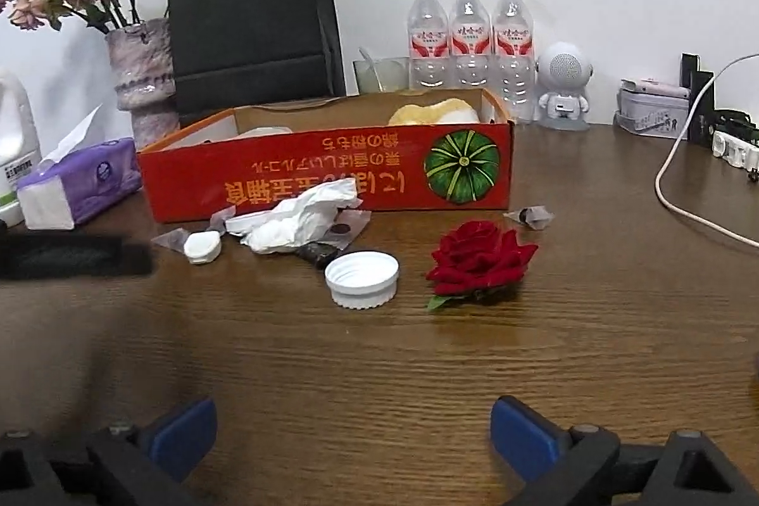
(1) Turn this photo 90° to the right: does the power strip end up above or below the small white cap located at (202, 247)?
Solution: below
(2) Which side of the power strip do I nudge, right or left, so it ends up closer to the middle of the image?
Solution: right
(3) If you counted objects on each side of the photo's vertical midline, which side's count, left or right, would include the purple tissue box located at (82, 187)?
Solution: left
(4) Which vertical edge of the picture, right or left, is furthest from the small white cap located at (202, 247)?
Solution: right
